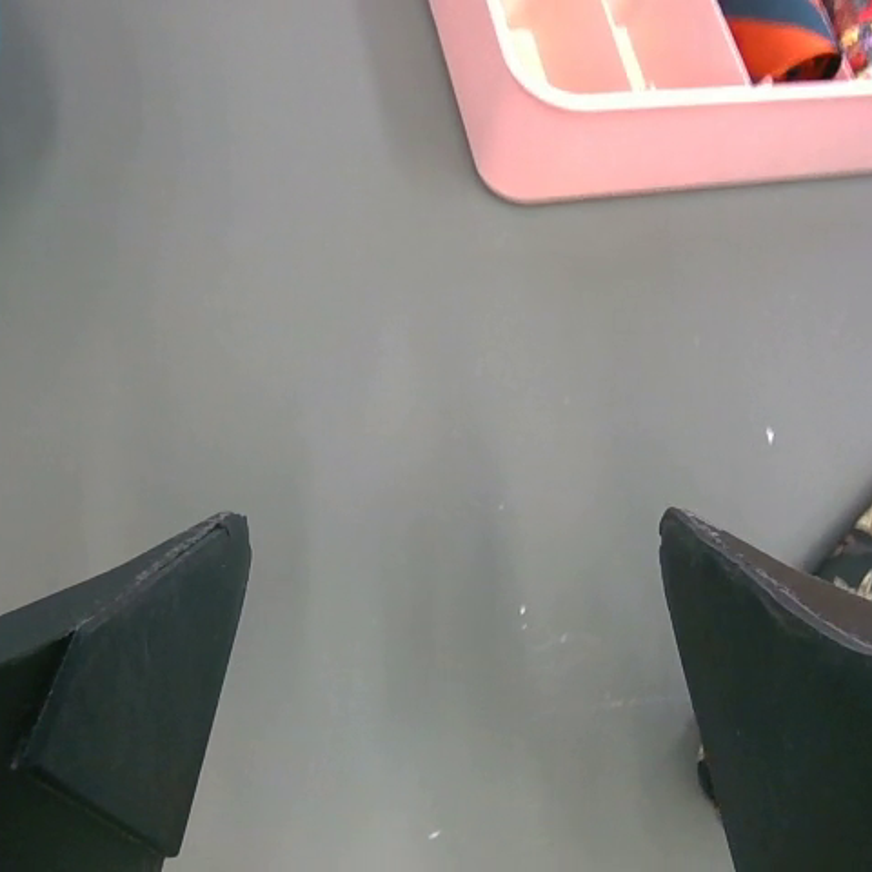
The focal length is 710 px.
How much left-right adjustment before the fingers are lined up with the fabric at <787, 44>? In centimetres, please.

Right: 15.2 cm

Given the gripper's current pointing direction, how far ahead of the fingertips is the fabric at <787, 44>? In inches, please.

About 10.4 in

